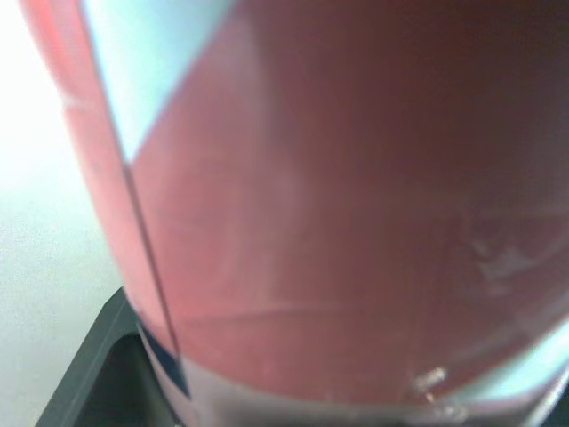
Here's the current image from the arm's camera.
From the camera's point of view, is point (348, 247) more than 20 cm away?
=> no
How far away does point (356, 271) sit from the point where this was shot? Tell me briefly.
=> Roughly 7.4 cm.
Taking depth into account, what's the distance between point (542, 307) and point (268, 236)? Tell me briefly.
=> I get 6.9 cm.
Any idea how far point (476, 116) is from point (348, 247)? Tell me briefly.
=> I'd say 3.8 cm.
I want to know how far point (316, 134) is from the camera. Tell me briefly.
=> That's 7.0 cm.
